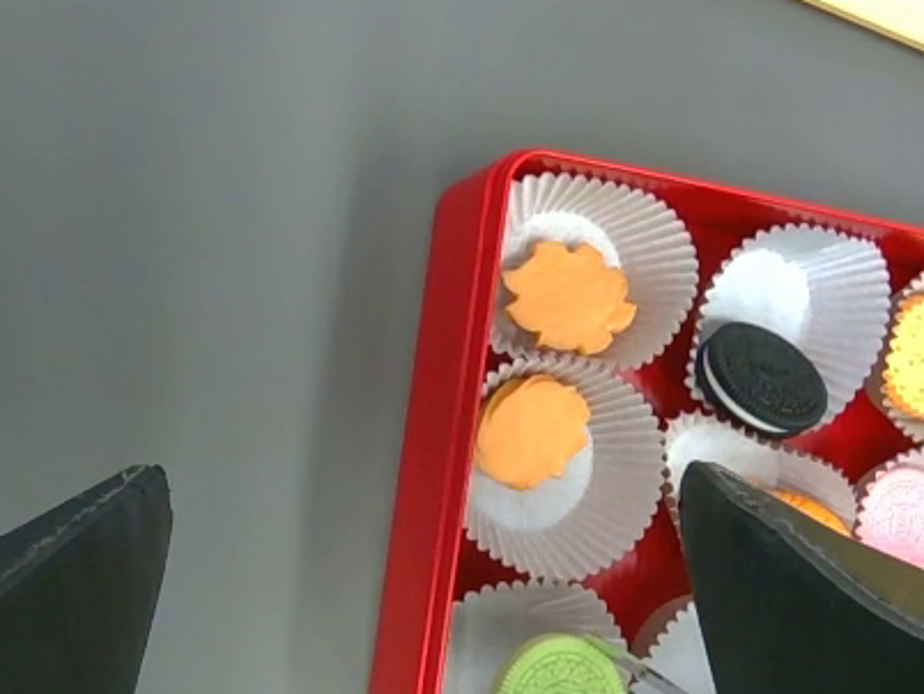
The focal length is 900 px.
Query: In which horizontal direction in the image should the gripper be moved to increase its clearance from the white paper cup at column 626, row 221?
Result: left
Query: fingertips short of the white paper cup at column 626, row 221 after moving the gripper 0.12 m forward? (yes/no)
Result: Yes.
